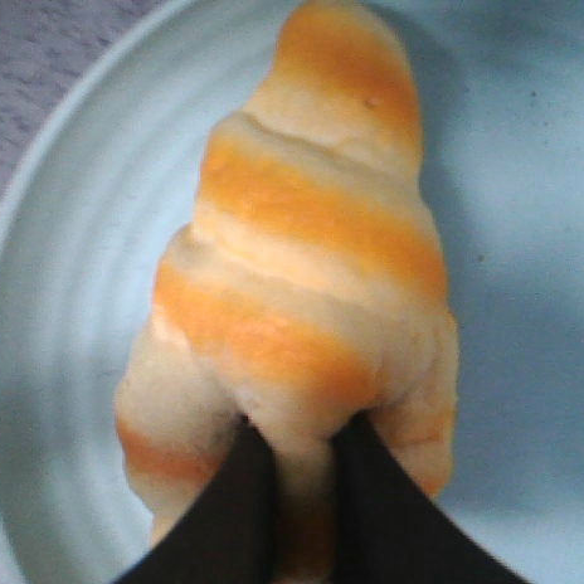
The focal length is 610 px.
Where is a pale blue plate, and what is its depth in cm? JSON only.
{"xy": [53, 316], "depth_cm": 14.0}
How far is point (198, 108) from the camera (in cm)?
14.3
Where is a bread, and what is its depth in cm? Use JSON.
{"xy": [303, 252], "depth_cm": 10.7}
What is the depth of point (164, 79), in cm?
13.4
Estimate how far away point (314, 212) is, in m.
0.109
